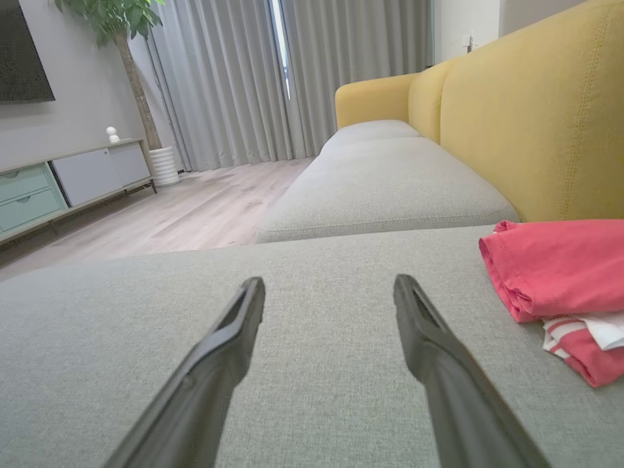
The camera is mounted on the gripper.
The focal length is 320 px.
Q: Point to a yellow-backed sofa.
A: (592, 117)
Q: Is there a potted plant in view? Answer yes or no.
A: yes
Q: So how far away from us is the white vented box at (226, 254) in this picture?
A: not in the image
